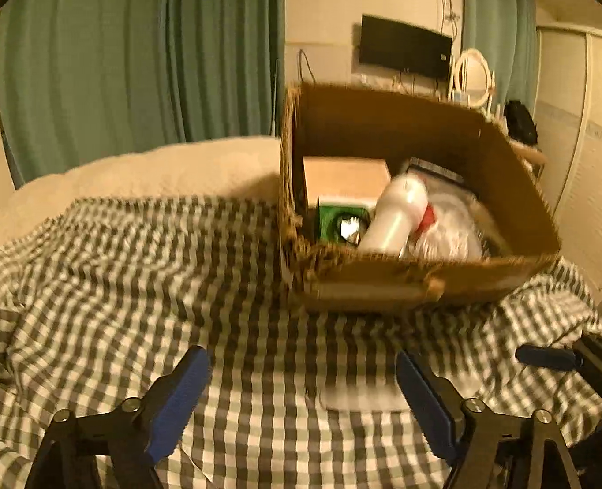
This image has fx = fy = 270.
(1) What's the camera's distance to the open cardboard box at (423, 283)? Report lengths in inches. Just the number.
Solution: 6.1
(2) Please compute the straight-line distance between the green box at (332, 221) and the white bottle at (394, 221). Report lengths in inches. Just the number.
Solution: 2.3
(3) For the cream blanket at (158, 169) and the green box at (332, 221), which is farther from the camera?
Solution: cream blanket
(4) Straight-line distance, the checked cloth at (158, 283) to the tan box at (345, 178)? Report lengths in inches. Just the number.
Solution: 8.7
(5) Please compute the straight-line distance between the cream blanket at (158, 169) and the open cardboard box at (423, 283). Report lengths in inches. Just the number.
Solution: 17.7
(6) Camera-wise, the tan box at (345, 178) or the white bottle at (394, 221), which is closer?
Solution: white bottle
